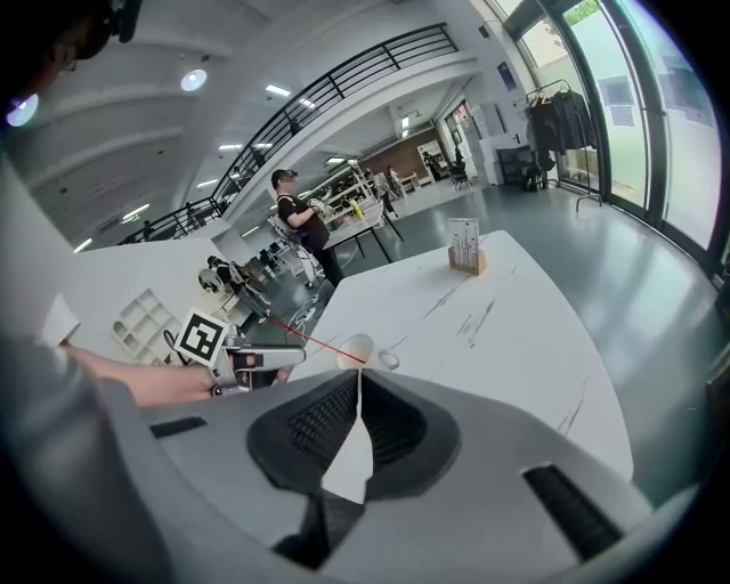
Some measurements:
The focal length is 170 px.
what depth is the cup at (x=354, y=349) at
Close to 33.6 cm.

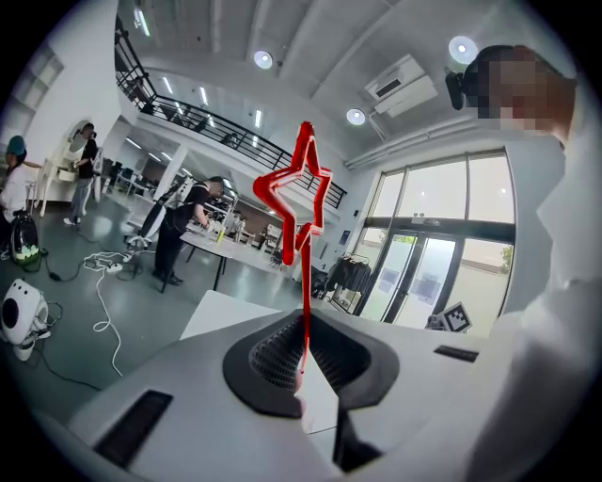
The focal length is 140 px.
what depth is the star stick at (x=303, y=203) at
Close to 427.2 cm.

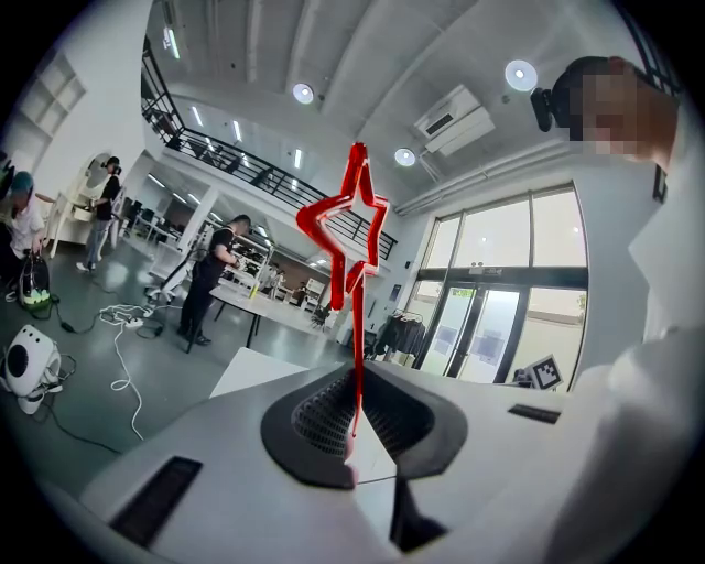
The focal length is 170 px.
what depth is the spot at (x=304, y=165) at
Close to 550.4 cm.

